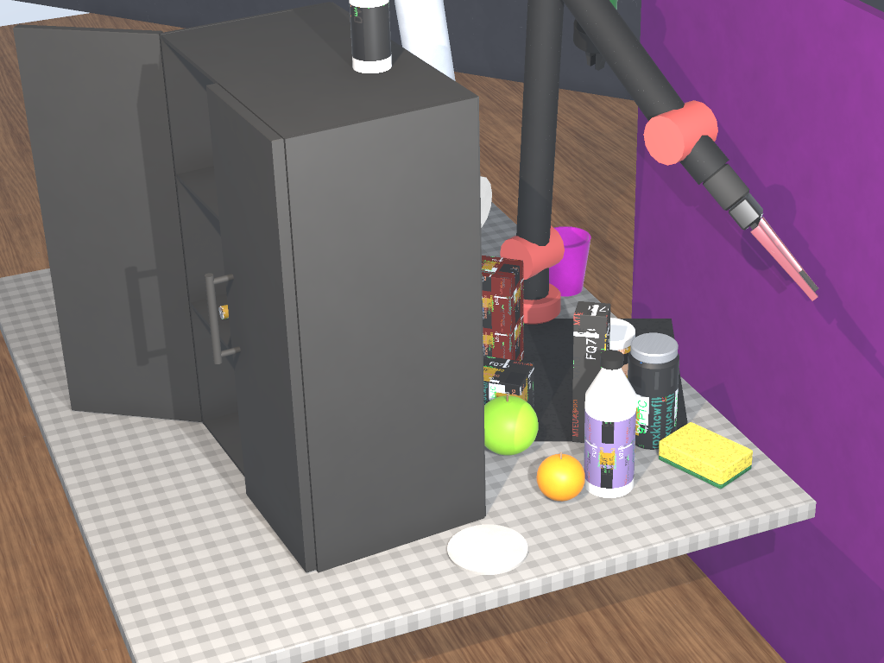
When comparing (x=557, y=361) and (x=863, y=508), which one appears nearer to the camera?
(x=557, y=361)

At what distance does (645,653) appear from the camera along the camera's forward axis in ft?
10.462

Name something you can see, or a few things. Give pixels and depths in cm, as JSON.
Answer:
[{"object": "jar", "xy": [654, 387], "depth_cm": 231.0}, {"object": "sponge", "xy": [705, 455], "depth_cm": 229.4}]

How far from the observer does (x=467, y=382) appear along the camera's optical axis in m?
2.124

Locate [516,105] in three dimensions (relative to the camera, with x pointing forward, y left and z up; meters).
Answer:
(5.623, -0.245, 0.742)

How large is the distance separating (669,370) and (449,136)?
53.3 centimetres

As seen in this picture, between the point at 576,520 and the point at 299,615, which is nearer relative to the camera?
the point at 299,615

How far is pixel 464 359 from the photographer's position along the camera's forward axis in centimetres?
210.7

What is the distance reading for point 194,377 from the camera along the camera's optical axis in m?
2.422

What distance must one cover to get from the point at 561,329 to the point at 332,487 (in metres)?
0.689

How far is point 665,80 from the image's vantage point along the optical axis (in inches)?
91.30

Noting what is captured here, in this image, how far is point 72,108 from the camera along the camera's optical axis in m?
2.253

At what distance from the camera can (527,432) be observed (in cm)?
232.5

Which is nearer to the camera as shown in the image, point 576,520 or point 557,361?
point 576,520

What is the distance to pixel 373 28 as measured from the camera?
2005 mm

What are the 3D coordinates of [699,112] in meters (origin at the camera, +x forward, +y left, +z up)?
(2.297, -0.346, 0.294)

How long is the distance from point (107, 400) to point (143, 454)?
0.128 metres

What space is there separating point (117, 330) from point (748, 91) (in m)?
1.140
